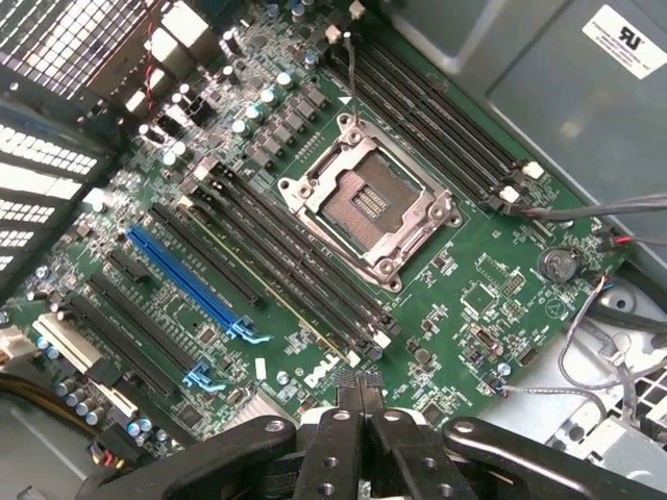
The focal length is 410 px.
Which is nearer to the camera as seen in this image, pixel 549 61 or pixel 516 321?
pixel 549 61

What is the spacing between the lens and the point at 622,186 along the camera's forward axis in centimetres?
21.9

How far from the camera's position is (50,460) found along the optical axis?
0.780 ft

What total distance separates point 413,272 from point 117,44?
0.720ft

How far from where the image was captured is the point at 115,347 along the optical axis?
0.856ft

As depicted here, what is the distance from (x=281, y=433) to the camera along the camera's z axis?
9.8 centimetres

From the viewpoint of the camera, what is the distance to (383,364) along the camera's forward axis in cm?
26.4

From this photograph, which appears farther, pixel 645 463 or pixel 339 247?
pixel 339 247

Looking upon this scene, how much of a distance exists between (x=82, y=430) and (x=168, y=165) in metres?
0.182

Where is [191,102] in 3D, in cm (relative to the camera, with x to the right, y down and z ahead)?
(-9.2, -9.9, 26.5)

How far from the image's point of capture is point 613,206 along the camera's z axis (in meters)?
0.188

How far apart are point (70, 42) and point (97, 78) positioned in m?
0.030

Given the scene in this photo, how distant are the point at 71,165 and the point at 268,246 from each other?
125 millimetres

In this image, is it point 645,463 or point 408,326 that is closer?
point 645,463

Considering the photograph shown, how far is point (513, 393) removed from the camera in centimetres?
27.3

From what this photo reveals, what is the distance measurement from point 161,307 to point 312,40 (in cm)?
19.9

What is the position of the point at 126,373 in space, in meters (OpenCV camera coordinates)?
(-0.131, 0.076, 0.260)

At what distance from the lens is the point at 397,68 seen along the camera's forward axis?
10.22 inches

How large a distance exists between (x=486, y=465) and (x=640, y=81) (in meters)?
0.158

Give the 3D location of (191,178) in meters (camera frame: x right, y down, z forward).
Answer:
(-0.092, -0.050, 0.266)

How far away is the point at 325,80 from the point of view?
263 millimetres
